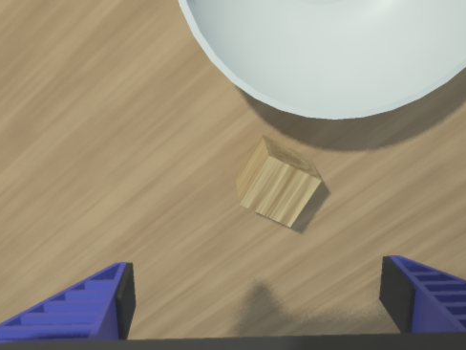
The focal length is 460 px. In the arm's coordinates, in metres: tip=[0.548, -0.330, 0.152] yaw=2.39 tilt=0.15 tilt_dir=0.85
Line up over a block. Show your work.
Block: pixel (276, 181)
Going straight down, the gripper lands at: (231, 124)
Gap right in the picture: about 0.021 m
Gap up in the picture: about -0.021 m
Picture right, in the arm's axes = (cos(yaw), sin(yaw)) = (cos(2.39), sin(2.39)) = (-0.731, 0.683)
Picture up, in the arm's axes = (-sin(yaw), cos(yaw)) = (-0.683, -0.731)
Move = gap right * picture right + gap up * picture up = 0.021 * (-0.731, 0.683) + (-0.021) * (-0.683, -0.731) = (-0.001, 0.030) m
Target = tip + move = (0.548, -0.330) + (-0.001, 0.030) = (0.547, -0.300) m
Length of the move = sqrt((-0.001)^2 + 0.030^2) = 0.030 m
Lined up before moving (within 0.02 m)? 0.030 >= 0.02, so no
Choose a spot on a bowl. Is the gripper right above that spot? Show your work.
Bowl: pixel (343, 15)
Going straight down, the gripper lands at: (231, 124)
Gap right in the picture: about 0.056 m
Gap up in the picture: about 0.056 m
Picture right, in the arm's axes = (cos(yaw), sin(yaw)) = (cos(2.39), sin(2.39)) = (-0.731, 0.683)
Picture up, in the arm's axes = (-sin(yaw), cos(yaw)) = (-0.683, -0.731)
Move = gap right * picture right + gap up * picture up = 0.056 * (-0.731, 0.683) + 0.056 * (-0.683, -0.731) = (-0.079, -0.003) m
Target = tip + move = (0.548, -0.330) + (-0.079, -0.003) = (0.469, -0.333) m
Length of the move = sqrt((-0.079)^2 + (-0.003)^2) = 0.079 m
Lined up (within 0.02 m)? 0.079 >= 0.02, so no
